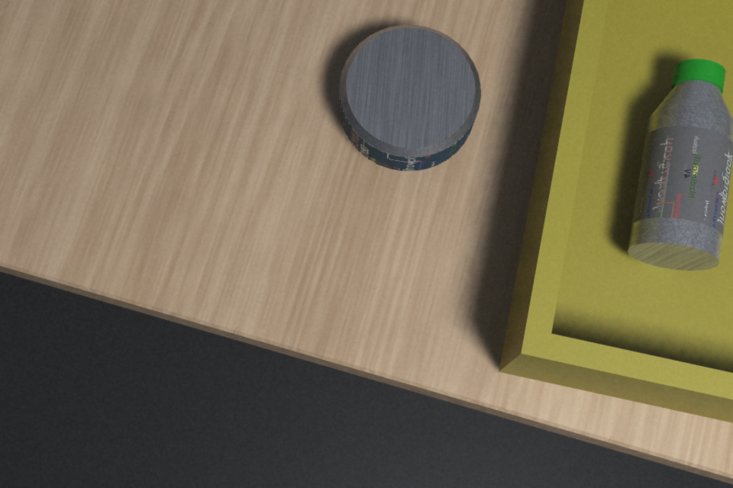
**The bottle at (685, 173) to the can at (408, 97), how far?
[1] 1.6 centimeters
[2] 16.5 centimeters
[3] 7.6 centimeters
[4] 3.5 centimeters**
2

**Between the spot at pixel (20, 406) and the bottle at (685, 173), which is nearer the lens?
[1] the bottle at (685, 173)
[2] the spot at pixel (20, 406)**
1

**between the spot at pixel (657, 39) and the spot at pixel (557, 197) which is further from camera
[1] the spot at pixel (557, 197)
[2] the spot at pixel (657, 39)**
2

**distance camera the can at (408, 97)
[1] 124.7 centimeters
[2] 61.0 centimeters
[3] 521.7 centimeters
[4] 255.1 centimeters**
2

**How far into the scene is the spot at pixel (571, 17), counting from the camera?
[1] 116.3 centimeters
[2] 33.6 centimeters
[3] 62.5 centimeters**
3

